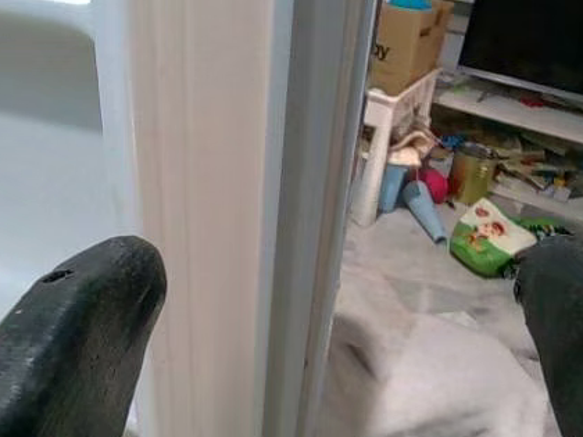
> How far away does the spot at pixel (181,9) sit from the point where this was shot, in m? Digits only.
0.186
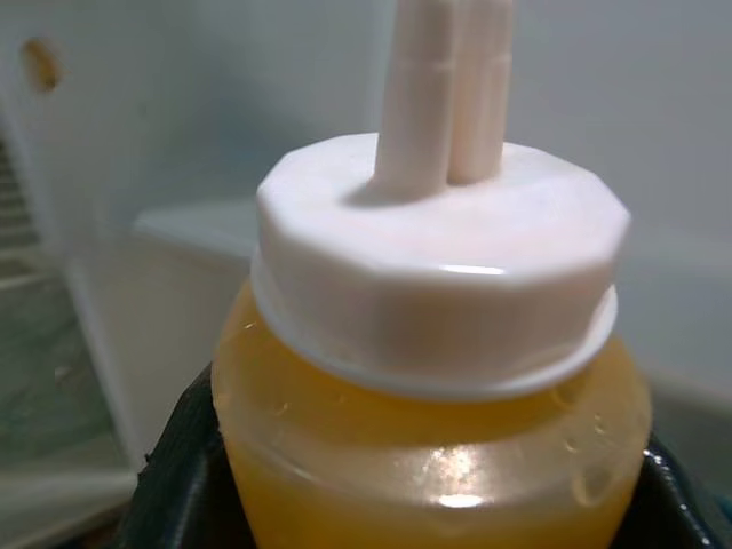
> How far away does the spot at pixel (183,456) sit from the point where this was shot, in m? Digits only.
0.059
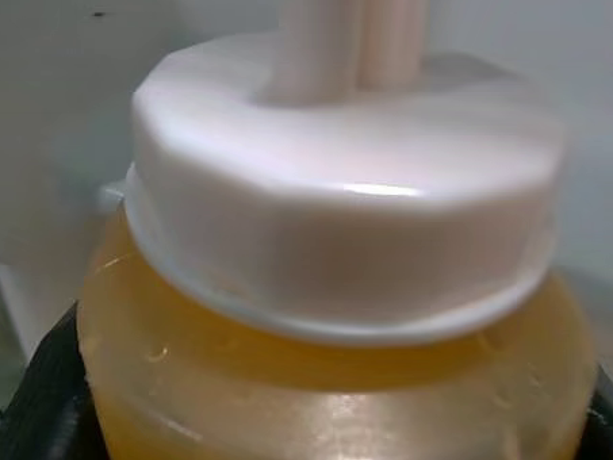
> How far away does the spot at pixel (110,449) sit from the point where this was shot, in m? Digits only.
0.060
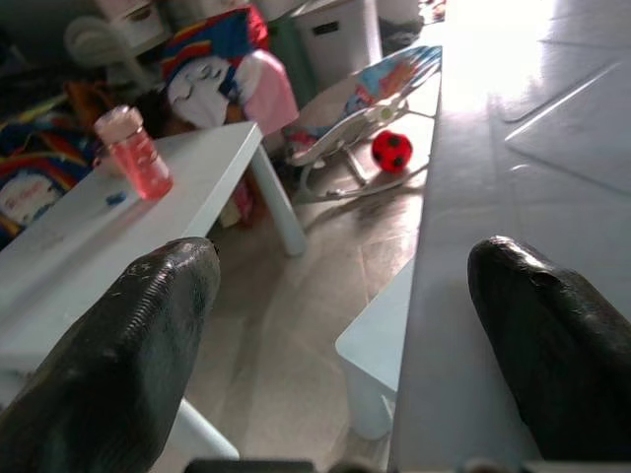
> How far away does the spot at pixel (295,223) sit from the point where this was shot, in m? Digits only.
1.209
